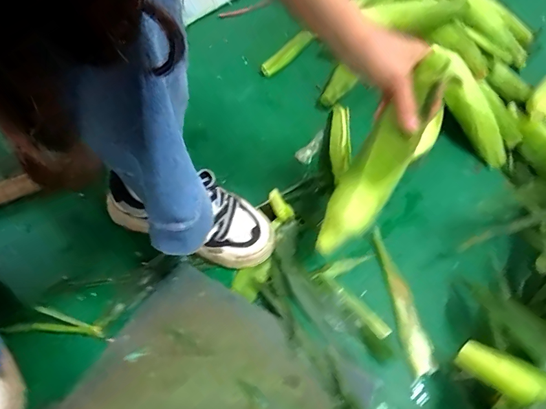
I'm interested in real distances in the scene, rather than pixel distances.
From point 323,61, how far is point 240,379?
0.588 metres

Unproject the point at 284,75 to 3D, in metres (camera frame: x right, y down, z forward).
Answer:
(0.022, -0.253, 0.785)

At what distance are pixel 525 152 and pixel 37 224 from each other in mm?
798

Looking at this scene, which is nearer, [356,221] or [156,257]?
[356,221]

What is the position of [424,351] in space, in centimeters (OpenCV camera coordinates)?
(19.9, 19.3, 52.8)

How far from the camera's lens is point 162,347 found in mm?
503

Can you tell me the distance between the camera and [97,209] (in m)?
0.631

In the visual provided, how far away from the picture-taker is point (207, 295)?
54.5 cm

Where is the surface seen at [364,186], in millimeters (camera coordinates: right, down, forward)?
(107, -21, 467)

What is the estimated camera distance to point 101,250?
62.2 centimetres

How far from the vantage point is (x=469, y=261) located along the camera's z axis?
1.917 feet

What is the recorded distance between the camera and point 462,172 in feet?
2.419

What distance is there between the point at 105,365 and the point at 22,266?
222mm

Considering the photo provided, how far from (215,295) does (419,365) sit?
11.20 inches

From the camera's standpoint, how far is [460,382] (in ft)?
1.674

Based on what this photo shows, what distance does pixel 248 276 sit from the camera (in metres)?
0.575

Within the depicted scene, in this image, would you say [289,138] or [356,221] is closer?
[356,221]

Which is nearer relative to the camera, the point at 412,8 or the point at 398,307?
the point at 398,307

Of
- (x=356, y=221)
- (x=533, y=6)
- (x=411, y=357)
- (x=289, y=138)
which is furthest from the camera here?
(x=533, y=6)

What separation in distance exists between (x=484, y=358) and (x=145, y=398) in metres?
0.392

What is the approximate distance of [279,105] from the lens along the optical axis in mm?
760

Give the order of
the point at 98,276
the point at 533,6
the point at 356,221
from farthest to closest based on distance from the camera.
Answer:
the point at 533,6, the point at 98,276, the point at 356,221

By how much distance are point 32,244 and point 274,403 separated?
424mm
